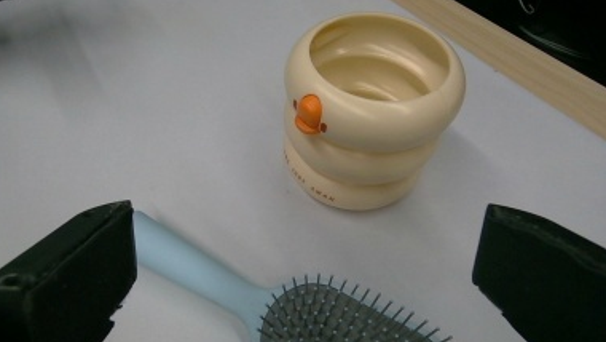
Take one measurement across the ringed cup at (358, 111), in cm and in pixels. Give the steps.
Actual span ≈ 9.9 cm
Endpoints: (284, 111), (456, 111)
Apparent span = 456 − 284 = 172 px
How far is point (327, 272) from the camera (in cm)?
22.8
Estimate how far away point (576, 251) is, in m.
0.06
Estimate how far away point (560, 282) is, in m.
0.07
